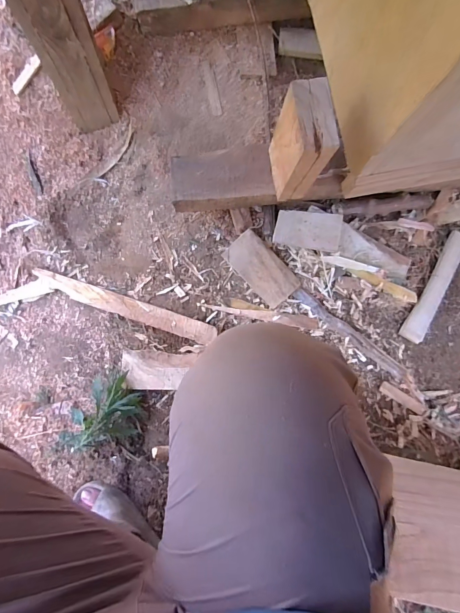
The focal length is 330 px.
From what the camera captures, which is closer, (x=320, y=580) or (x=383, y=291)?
(x=320, y=580)

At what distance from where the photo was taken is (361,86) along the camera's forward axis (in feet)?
1.80

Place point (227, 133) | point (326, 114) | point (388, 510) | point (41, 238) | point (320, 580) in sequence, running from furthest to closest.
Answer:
point (41, 238), point (227, 133), point (326, 114), point (388, 510), point (320, 580)

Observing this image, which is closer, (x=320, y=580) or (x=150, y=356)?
(x=320, y=580)

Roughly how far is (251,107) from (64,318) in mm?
726

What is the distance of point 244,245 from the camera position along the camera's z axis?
74.7cm

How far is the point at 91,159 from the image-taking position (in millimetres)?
856

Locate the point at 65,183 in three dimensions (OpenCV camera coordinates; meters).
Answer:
(-0.440, -0.331, 0.879)

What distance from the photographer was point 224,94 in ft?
2.64

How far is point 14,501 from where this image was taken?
399mm

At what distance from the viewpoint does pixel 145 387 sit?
30.09 inches

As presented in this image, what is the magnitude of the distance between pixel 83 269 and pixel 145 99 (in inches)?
18.21

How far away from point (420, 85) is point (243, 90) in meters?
0.50

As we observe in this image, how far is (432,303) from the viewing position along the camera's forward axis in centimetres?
75.0

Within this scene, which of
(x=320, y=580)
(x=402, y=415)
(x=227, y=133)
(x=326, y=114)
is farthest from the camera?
(x=227, y=133)

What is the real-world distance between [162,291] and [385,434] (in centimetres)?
60.0

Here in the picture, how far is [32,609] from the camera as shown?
366 millimetres

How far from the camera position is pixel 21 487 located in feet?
1.35

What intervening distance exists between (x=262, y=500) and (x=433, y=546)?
46.8 cm

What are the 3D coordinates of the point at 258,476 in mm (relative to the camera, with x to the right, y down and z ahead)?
(24, 143, 284)

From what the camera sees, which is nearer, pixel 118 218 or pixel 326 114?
pixel 326 114

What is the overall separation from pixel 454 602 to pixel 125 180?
3.394ft

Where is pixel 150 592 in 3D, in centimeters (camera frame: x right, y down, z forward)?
(-9.2, 33.1, 39.8)
